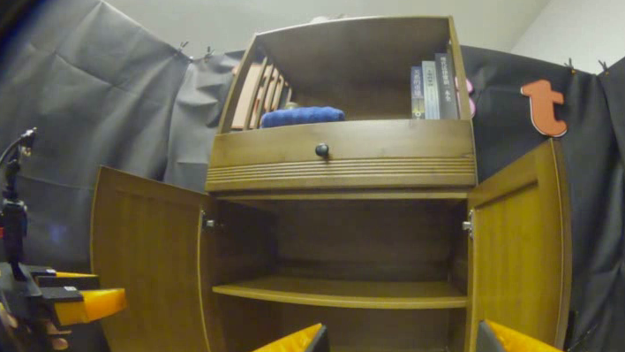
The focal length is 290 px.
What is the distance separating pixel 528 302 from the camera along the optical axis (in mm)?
189

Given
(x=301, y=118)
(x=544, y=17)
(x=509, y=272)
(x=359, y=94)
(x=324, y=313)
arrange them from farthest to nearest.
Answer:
(x=544, y=17), (x=359, y=94), (x=324, y=313), (x=301, y=118), (x=509, y=272)

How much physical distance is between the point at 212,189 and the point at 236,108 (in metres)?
0.266

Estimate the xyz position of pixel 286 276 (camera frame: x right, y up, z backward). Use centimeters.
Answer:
(-8.5, -30.9, -74.5)

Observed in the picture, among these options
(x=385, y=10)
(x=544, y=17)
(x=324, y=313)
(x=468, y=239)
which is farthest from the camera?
(x=385, y=10)

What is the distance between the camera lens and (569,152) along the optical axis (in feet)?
2.310

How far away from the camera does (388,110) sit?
946mm

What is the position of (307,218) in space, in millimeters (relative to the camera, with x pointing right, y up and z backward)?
(-17, -148, -866)

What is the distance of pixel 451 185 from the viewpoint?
17.32 inches

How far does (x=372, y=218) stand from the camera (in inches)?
31.93

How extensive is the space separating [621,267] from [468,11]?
7.938 feet

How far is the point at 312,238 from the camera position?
0.847 meters

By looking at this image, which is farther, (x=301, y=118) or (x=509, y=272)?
(x=301, y=118)

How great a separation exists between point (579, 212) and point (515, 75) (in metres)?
0.676

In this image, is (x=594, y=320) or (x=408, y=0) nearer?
(x=594, y=320)

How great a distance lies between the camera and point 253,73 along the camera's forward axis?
946 mm

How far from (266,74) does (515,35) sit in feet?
7.921

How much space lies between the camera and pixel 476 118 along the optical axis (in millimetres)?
869

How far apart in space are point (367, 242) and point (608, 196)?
35.85 inches

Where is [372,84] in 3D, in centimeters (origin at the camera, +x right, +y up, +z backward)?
(20.5, 39.4, -100.0)

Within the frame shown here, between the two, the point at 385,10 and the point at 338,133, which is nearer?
the point at 338,133

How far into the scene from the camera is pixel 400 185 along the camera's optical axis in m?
0.471

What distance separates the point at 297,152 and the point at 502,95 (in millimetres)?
851
